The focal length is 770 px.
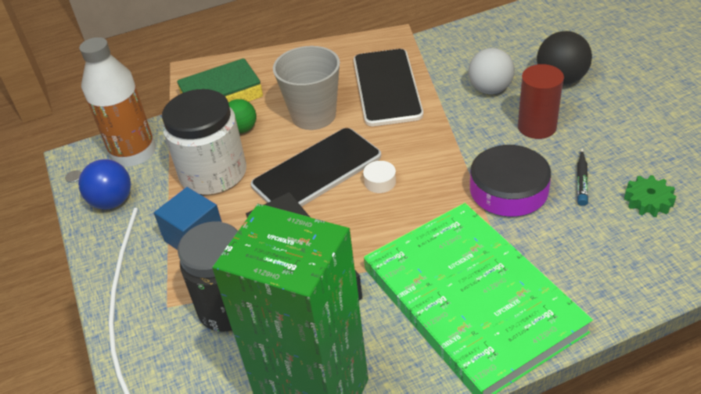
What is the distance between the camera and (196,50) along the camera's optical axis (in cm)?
273.5

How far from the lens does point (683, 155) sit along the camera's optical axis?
0.864 m

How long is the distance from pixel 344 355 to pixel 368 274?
7.02 inches

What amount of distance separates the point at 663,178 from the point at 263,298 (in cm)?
51.3

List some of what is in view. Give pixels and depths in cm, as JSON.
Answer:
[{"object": "gear", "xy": [650, 195], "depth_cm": 80.7}, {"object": "sponge", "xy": [226, 81], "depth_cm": 99.3}, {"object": "ball", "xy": [243, 114], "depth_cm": 92.8}, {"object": "jar", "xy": [203, 141], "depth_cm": 82.6}]

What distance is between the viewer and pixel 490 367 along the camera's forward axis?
668mm

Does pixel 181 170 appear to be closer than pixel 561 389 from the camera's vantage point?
Yes

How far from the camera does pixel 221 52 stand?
271.1cm

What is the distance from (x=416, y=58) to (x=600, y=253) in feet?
1.301

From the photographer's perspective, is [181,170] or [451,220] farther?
[181,170]

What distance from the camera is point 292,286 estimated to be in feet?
1.696

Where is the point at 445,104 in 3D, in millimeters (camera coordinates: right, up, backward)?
(119, 116, -966)

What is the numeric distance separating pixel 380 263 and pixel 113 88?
1.182 ft

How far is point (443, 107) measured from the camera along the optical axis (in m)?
0.961

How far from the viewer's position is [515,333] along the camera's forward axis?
691 millimetres

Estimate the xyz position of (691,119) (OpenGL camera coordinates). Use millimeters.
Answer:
(400, 91, -906)

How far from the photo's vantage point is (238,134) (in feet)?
2.841

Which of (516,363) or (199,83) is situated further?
(199,83)
